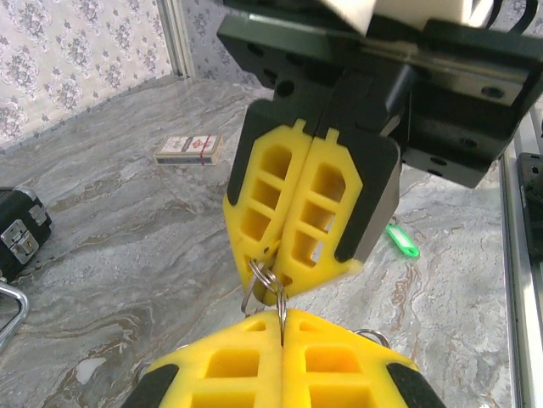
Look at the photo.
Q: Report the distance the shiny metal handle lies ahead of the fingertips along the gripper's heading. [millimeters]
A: approx. 158 mm
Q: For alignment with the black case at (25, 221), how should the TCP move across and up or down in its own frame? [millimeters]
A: 255 mm to the left, 86 mm down
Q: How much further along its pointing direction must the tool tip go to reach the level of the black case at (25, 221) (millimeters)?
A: approx. 220 mm
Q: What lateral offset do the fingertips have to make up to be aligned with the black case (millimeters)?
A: 255 mm to the left
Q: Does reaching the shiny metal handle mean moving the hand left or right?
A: left
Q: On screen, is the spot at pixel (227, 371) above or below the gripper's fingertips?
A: below
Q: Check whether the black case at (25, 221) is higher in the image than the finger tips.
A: yes
